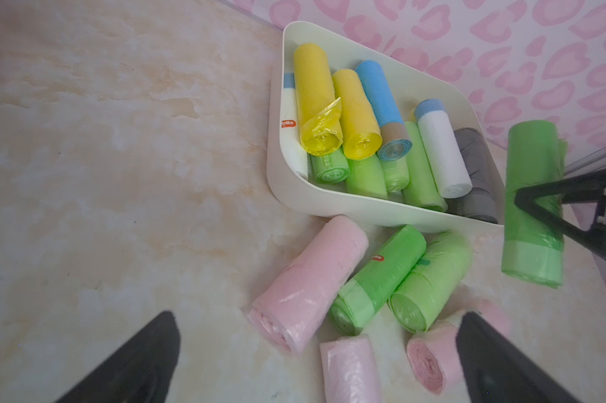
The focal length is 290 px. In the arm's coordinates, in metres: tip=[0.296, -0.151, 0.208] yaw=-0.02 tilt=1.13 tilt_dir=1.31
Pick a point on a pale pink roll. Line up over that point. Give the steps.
Pale pink roll: pixel (290, 308)
Going straight down, the gripper lands at: (210, 356)
Error right in the picture: about 0.052 m
Error up in the picture: about 0.031 m
Picture right, in the arm's axes = (cos(yaw), sin(yaw)) = (cos(-0.02), sin(-0.02)) = (1.000, -0.020)
Picture up, in the arm's axes = (-sin(yaw), cos(yaw)) = (0.020, 1.000)
Move = error right * picture right + error up * picture up = 0.052 * (1.000, -0.020) + 0.031 * (0.020, 1.000) = (0.053, 0.030) m
New position = tip + move = (0.296, -0.151) + (0.053, 0.030) = (0.349, -0.121) m
Distance to move = sqrt(0.053^2 + 0.030^2) = 0.061 m
Lined up to begin with (within 0.02 m)? 0.061 >= 0.02, so no
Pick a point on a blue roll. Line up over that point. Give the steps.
Blue roll: pixel (396, 147)
Going straight down, the gripper lands at: (210, 356)
Error right in the picture: about 0.174 m
Error up in the picture: about 0.213 m
Picture right, in the arm's axes = (cos(yaw), sin(yaw)) = (cos(-0.02), sin(-0.02)) = (1.000, -0.020)
Picture up, in the arm's axes = (-sin(yaw), cos(yaw)) = (0.020, 1.000)
Move = error right * picture right + error up * picture up = 0.174 * (1.000, -0.020) + 0.213 * (0.020, 1.000) = (0.178, 0.210) m
New position = tip + move = (0.296, -0.151) + (0.178, 0.210) = (0.474, 0.059) m
Distance to move = sqrt(0.178^2 + 0.210^2) = 0.275 m
Lined up to begin with (within 0.02 m)? 0.275 >= 0.02, so no
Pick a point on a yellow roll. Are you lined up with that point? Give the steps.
Yellow roll: pixel (319, 107)
Going straight down, the gripper lands at: (210, 356)
Error right in the picture: about 0.061 m
Error up in the picture: about 0.223 m
Picture right, in the arm's axes = (cos(yaw), sin(yaw)) = (cos(-0.02), sin(-0.02)) = (1.000, -0.020)
Picture up, in the arm's axes = (-sin(yaw), cos(yaw)) = (0.020, 1.000)
Move = error right * picture right + error up * picture up = 0.061 * (1.000, -0.020) + 0.223 * (0.020, 1.000) = (0.065, 0.222) m
New position = tip + move = (0.296, -0.151) + (0.065, 0.222) = (0.361, 0.071) m
Distance to move = sqrt(0.065^2 + 0.222^2) = 0.231 m
Lined up (within 0.02 m)? 0.231 >= 0.02, so no
